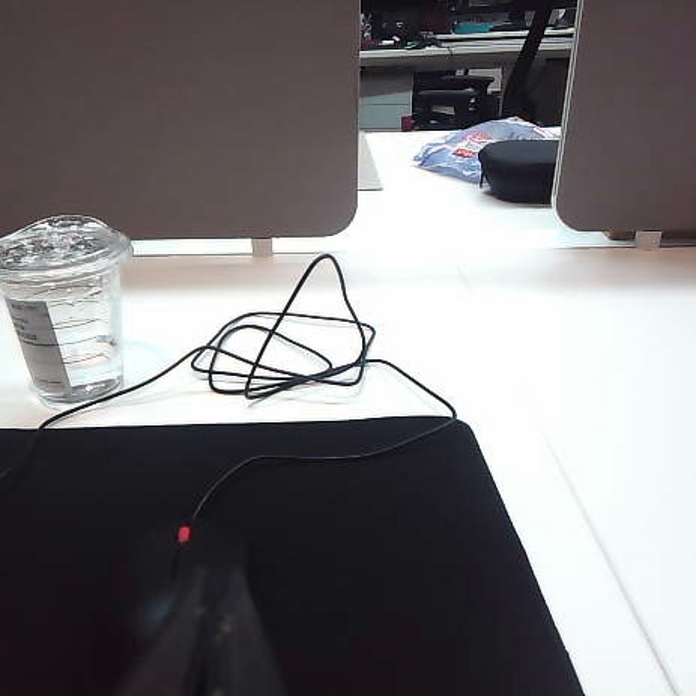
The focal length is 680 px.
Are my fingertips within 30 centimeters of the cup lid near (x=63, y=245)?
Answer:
no
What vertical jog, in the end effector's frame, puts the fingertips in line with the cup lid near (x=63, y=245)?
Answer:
10.4 centimeters down
